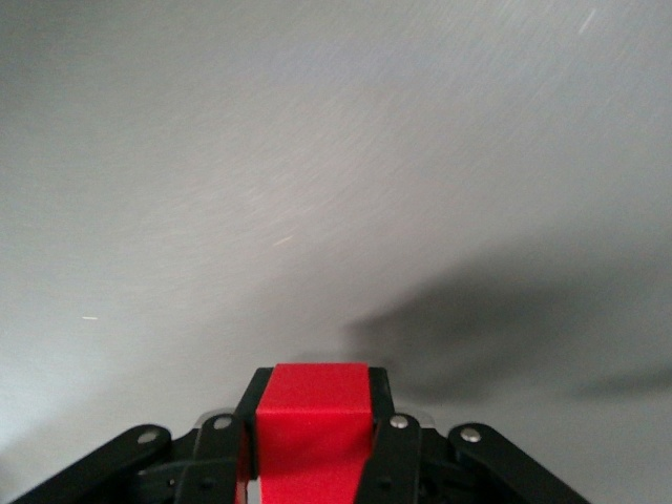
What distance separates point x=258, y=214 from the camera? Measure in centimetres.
17.4 cm
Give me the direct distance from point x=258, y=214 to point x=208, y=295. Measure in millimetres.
50 mm
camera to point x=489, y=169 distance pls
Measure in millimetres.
142 mm
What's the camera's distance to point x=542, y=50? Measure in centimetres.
12.9 cm
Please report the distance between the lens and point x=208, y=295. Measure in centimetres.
19.3 cm
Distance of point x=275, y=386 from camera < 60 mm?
No
